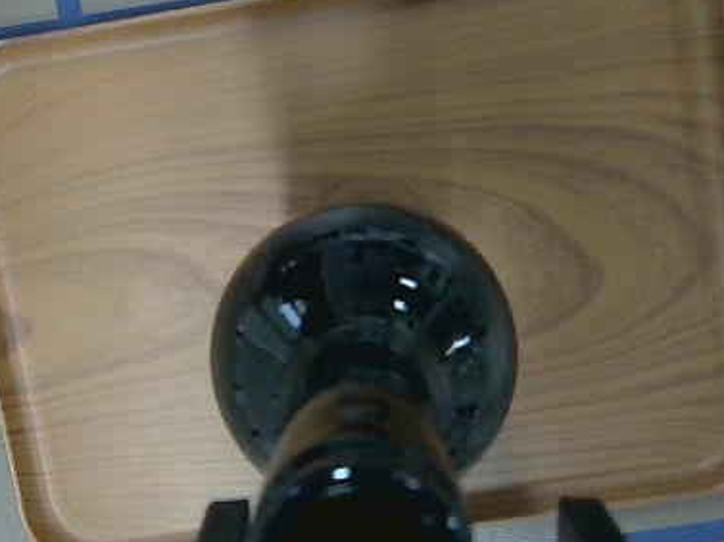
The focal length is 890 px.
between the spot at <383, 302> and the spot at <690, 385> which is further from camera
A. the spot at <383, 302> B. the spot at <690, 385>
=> B. the spot at <690, 385>
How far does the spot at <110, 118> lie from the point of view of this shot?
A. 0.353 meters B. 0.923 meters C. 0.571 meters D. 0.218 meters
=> A. 0.353 meters
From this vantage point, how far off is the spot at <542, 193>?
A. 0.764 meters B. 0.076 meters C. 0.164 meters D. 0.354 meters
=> D. 0.354 meters
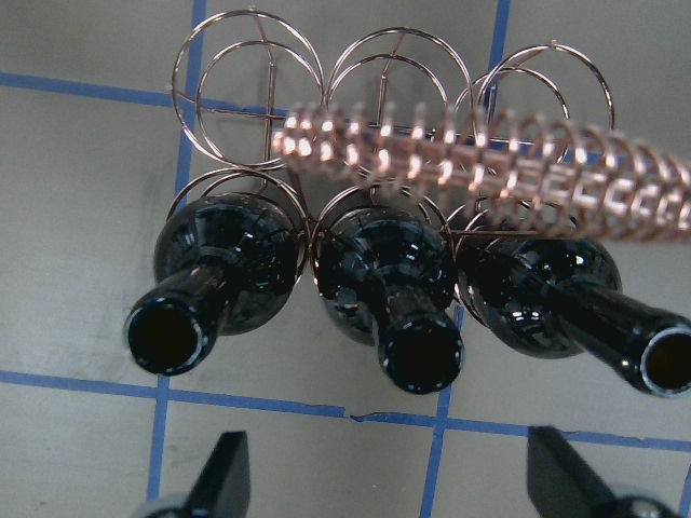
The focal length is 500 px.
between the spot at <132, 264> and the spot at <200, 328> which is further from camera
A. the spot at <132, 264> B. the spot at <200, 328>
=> A. the spot at <132, 264>
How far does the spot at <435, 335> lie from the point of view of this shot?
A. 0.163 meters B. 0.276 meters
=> A. 0.163 meters
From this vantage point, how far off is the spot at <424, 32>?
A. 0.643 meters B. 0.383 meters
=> B. 0.383 meters
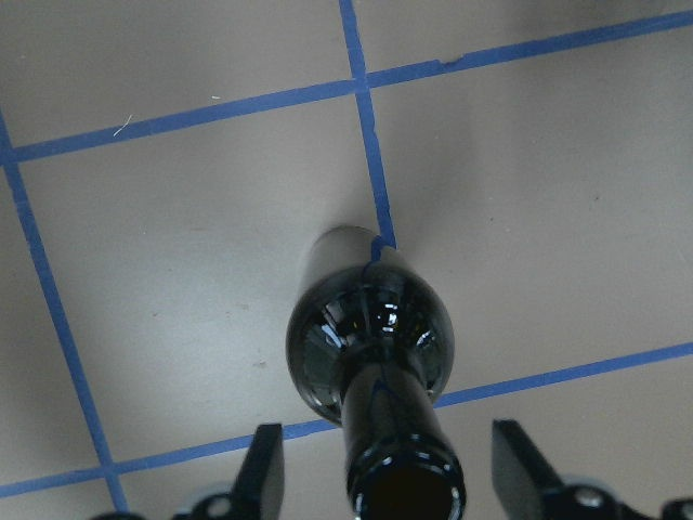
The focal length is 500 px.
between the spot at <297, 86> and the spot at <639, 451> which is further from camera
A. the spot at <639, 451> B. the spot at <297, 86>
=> A. the spot at <639, 451>
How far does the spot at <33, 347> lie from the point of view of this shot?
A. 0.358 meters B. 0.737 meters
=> A. 0.358 meters
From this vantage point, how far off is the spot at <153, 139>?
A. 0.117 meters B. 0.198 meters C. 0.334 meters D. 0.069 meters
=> C. 0.334 meters
